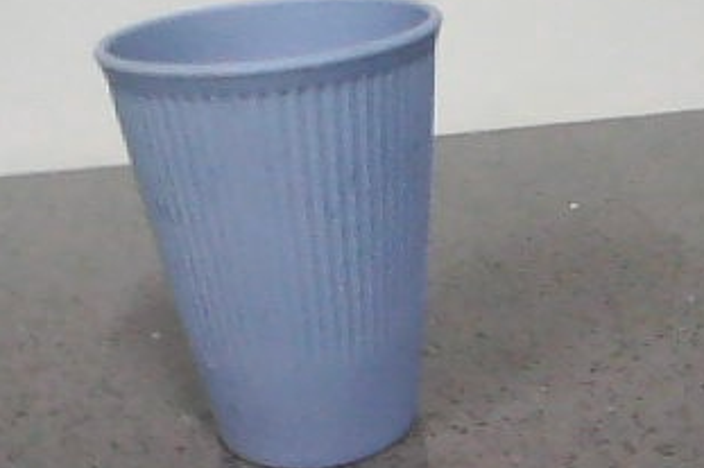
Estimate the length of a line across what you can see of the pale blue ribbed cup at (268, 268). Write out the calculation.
Physical size ≈ 12.6 cm
Opposite edges: (268, 1), (268, 464)
Size in pixels = 464 − 1 = 463 px
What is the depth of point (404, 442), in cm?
29.8
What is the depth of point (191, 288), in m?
0.270
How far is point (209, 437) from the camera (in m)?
0.310
